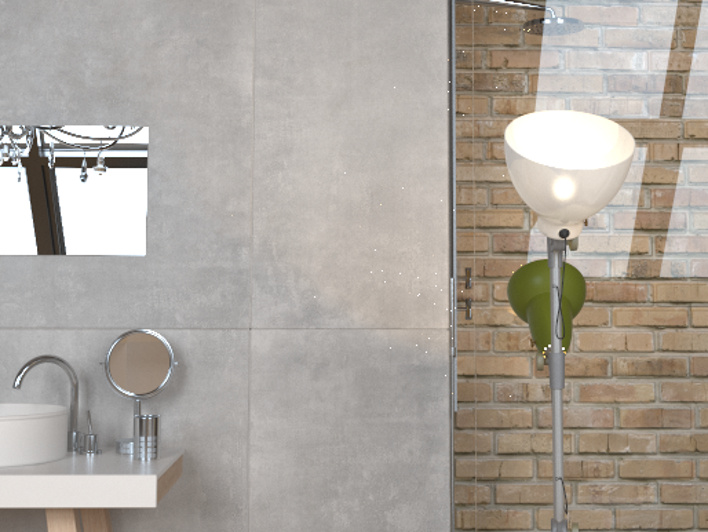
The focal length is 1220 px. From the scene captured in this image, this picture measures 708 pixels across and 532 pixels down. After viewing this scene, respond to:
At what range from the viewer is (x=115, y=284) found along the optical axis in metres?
3.57

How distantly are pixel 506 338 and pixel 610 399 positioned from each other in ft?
0.95

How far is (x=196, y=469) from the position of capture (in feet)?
11.7

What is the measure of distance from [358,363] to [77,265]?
0.87 meters

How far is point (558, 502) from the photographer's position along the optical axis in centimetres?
258

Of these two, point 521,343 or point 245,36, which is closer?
point 521,343

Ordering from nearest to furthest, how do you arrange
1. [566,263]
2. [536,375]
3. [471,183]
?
[566,263]
[536,375]
[471,183]

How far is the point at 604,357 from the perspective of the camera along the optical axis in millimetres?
2959

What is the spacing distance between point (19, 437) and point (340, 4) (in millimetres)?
1528

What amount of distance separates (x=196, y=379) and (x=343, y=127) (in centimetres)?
85

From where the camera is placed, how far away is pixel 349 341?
11.7ft

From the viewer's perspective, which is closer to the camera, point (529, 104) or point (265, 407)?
point (529, 104)

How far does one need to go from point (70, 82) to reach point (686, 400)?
1953 millimetres

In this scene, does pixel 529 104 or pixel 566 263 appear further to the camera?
pixel 529 104

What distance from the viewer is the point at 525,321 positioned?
2.82 meters

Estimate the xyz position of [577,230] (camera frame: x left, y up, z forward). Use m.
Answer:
(-0.46, 0.07, 2.52)

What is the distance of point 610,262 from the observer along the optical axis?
2.97m

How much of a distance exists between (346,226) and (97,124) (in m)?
0.79

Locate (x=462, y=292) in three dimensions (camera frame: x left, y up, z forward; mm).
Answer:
(-354, -86, 4011)

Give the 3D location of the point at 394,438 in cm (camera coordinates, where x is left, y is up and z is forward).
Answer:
(-12, -50, 357)

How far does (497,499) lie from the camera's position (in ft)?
9.66

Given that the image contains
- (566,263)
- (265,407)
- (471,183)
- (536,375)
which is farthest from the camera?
(471,183)

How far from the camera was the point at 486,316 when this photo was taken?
9.70ft
